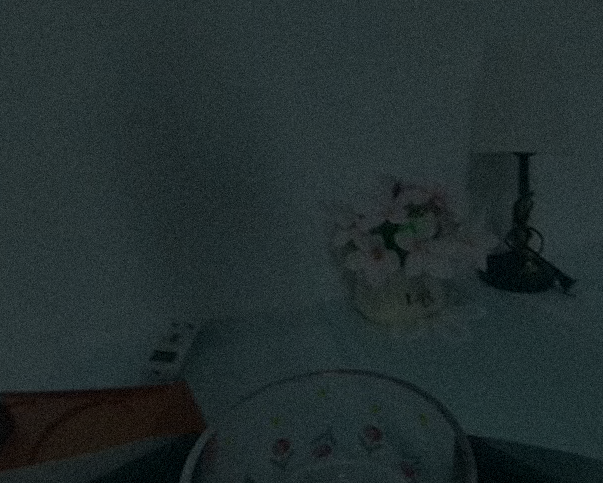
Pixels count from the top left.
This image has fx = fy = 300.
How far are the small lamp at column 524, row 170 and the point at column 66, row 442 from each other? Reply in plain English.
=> distance from the small lamp at column 524, row 170 to the point at column 66, row 442 is roughly 607 mm
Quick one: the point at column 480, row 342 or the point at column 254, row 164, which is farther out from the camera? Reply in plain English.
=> Of the pair the point at column 254, row 164 and the point at column 480, row 342, the one farther out is the point at column 254, row 164.
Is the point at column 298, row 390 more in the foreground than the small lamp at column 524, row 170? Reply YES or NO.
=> YES
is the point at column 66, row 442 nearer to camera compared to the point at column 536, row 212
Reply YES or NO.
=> YES
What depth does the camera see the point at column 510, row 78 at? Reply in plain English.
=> In camera coordinates, the point at column 510, row 78 has a depth of 356 mm.
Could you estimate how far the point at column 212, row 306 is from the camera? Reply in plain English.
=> From where the picture was taken, the point at column 212, row 306 is about 458 mm away.
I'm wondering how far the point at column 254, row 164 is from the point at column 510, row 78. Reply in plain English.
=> The 3D distance between the point at column 510, row 78 and the point at column 254, row 164 comes to 380 mm.
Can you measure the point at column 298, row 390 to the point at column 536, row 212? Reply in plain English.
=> The distance from the point at column 298, row 390 to the point at column 536, row 212 is 618 mm.
